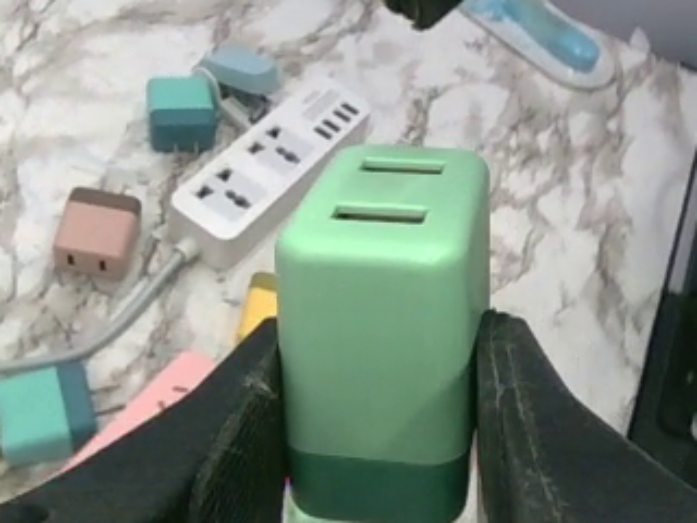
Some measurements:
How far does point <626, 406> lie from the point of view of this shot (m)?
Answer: Somewhere near 0.575 m.
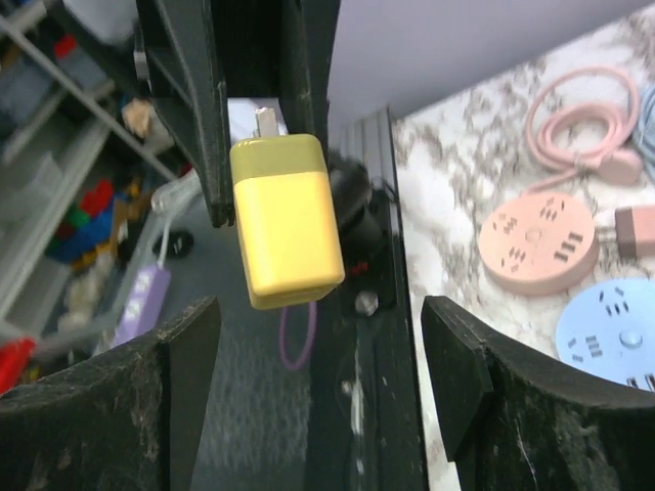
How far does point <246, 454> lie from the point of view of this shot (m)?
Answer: Somewhere near 0.492 m.
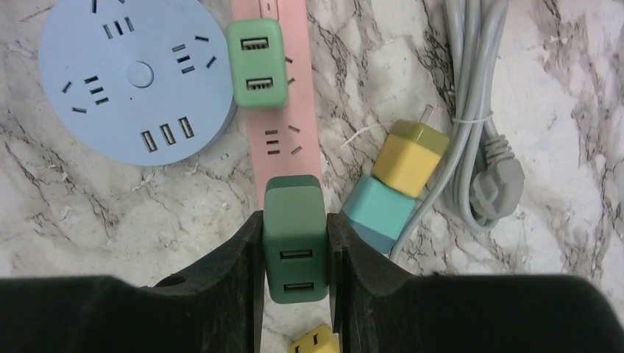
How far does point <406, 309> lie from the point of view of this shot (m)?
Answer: Somewhere near 0.044 m.
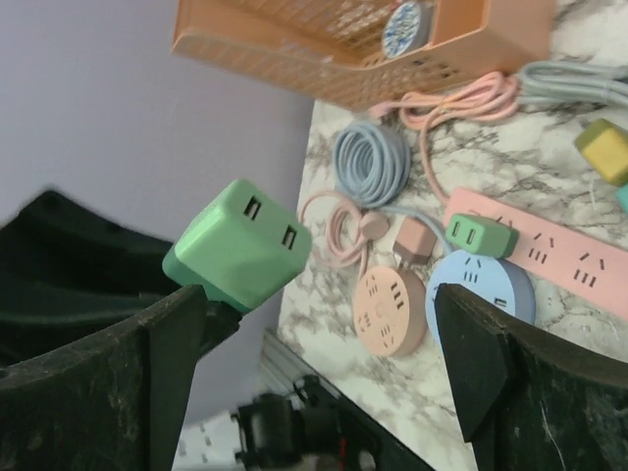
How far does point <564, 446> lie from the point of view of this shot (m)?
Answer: Somewhere near 0.066 m.
